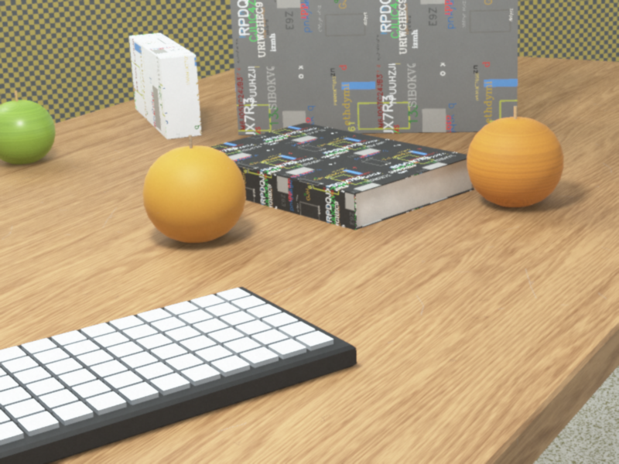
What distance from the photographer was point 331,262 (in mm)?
895

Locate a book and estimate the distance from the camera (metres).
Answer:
[344, 174], 1.011 metres

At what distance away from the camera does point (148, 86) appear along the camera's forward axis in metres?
1.348

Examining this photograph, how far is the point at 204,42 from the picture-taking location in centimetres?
441.3

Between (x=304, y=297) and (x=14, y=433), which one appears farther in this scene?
(x=304, y=297)

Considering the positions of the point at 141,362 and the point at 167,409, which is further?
the point at 141,362

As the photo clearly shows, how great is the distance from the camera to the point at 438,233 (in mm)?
949

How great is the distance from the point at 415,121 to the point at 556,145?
30.0cm

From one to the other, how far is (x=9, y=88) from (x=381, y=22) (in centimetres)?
326.5

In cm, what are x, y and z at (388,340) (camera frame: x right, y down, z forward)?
(4.9, 6.7, 75.2)

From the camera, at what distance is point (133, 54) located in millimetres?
1407

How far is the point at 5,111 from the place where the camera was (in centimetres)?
118.5

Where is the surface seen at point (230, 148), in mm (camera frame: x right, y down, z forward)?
(-72, -76, 1115)

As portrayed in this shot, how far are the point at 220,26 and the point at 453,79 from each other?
325.2cm

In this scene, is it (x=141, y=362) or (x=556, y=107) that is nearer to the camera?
(x=141, y=362)

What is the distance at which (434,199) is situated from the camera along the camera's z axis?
3.372ft

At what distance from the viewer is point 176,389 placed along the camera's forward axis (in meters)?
0.662

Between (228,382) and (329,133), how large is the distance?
0.516 metres
